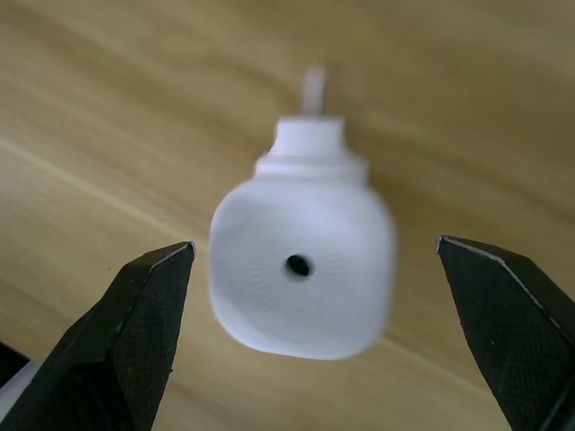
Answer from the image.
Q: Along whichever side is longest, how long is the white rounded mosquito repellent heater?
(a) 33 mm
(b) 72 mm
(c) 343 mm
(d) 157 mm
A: b
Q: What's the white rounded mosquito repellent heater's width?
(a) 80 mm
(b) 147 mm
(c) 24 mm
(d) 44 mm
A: d
